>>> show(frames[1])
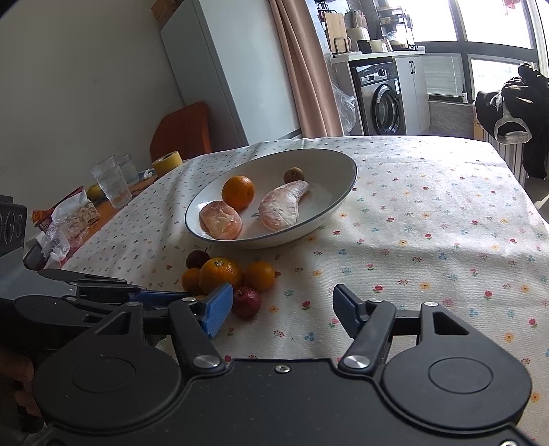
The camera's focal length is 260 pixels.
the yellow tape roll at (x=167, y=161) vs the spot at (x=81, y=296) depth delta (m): 0.46
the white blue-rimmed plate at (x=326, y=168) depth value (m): 0.32
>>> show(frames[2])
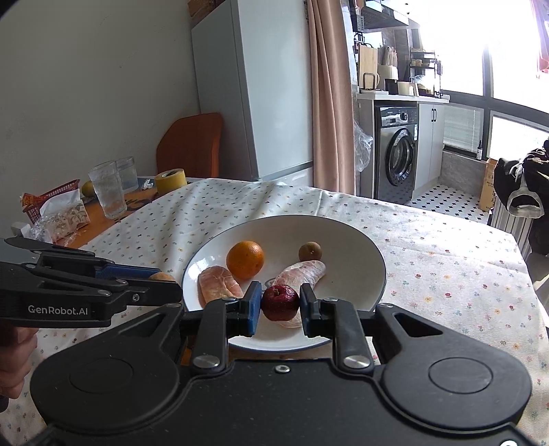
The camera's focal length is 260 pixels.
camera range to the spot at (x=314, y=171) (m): 1.27
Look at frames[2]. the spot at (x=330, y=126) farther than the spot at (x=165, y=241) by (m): 0.78
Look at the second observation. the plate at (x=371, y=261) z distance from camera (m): 0.26
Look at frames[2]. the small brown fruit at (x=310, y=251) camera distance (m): 0.29
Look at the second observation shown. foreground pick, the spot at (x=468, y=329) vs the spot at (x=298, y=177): spot at (x=468, y=329)
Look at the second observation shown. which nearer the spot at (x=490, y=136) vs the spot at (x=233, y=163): spot at (x=233, y=163)
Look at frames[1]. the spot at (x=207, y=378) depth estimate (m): 0.05
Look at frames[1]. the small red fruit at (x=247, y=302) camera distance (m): 0.19
